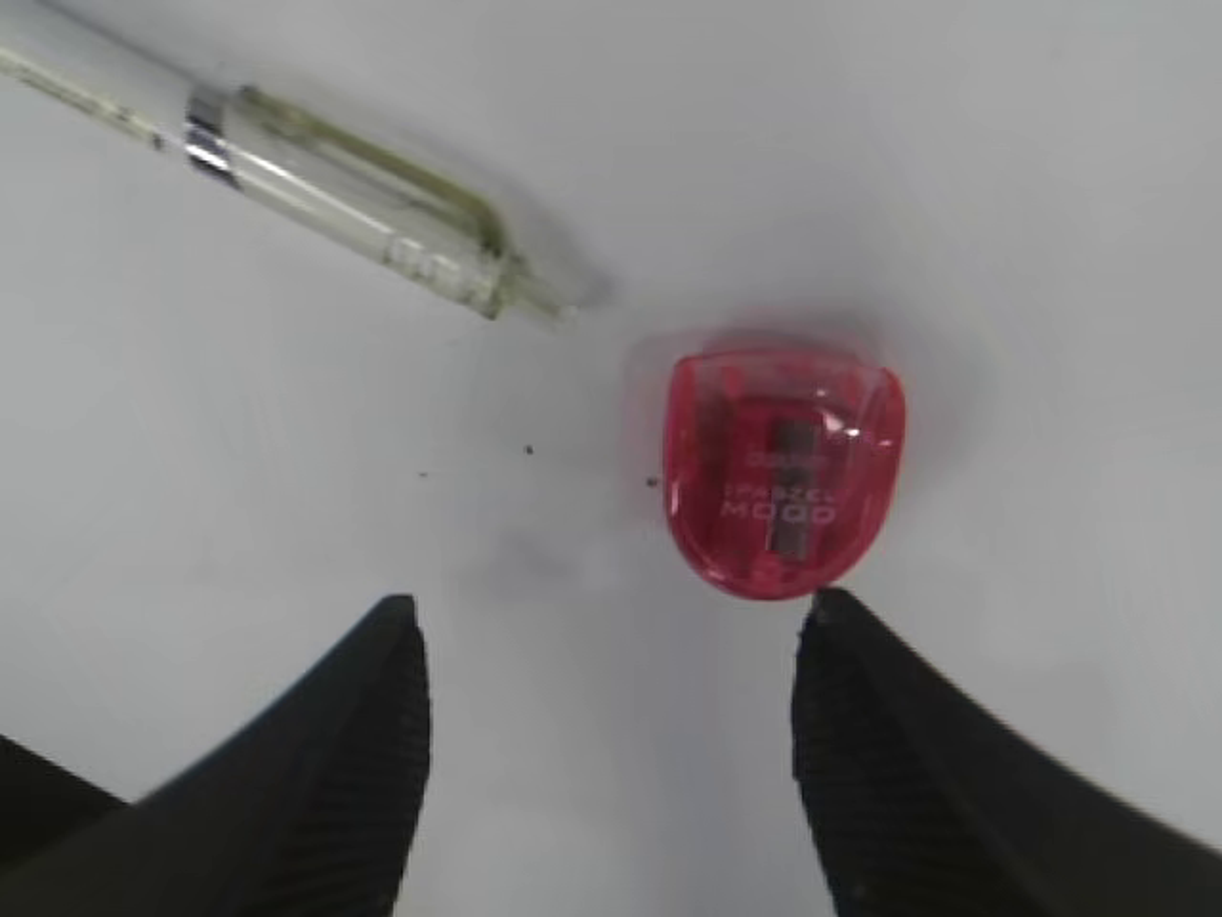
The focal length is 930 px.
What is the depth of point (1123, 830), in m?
0.069
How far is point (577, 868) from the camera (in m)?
0.203
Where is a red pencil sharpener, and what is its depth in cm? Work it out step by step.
Location: (783, 438)
Edge pixels: (785, 350), (785, 597)
Span in the image = 597 - 350 = 247 px
Actual span: about 4.0 cm
Distance from the camera = focal length * actual span / span in the image = 930 * 4.0 / 247 = 15.1 cm
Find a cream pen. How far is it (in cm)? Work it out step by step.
Location: (384, 205)
Edge pixels: (259, 200), (304, 109)
Span in the image = sqrt((304 - 259)^2 + (200 - 109)^2) = 102 px
Actual span: about 1.6 cm
Distance from the camera = focal length * actual span / span in the image = 930 * 1.6 / 102 = 14.6 cm
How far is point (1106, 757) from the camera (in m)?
0.187
